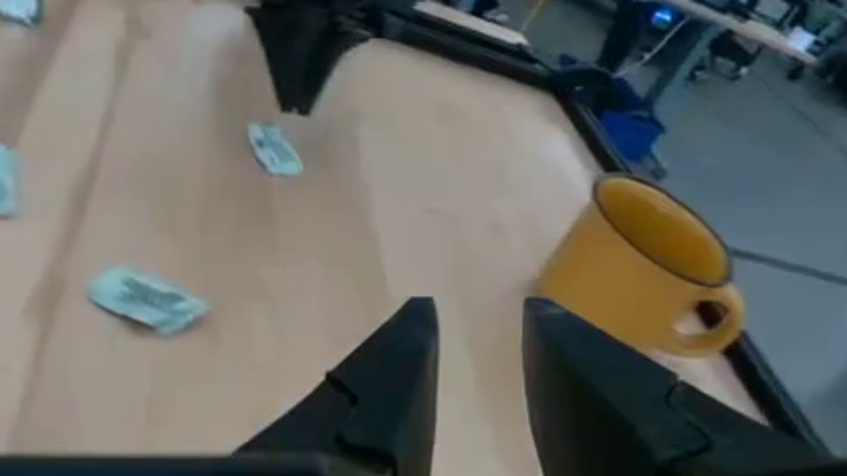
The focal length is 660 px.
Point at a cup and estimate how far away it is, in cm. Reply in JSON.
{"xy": [640, 265], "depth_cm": 41.3}
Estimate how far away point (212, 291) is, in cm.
36.3
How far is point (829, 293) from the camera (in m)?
2.862
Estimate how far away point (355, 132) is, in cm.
56.1
